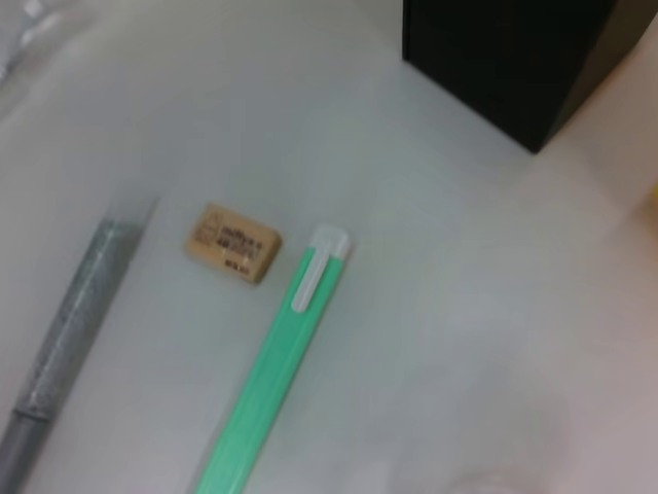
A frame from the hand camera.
A grasp on the small tan eraser requires a jaw opening of about 0.022 m.
A ruler laid along the small tan eraser would read about 0.033 m.
The depth of the small tan eraser is 0.238 m.
